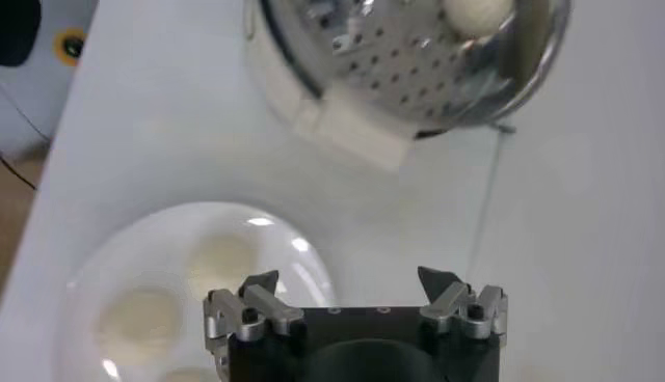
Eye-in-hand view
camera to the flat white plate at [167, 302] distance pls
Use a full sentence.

The flat white plate at [167, 302] sits 40.0 cm from the camera.

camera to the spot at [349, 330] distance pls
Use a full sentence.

The spot at [349, 330] sits 14.8 cm from the camera.

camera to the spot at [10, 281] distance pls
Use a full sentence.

The spot at [10, 281] sits 35.1 cm from the camera.

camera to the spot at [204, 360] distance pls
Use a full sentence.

The spot at [204, 360] sits 41.7 cm from the camera.

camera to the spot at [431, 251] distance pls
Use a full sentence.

The spot at [431, 251] sits 53.8 cm from the camera.

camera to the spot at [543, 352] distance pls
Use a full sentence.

The spot at [543, 352] sits 43.7 cm from the camera.

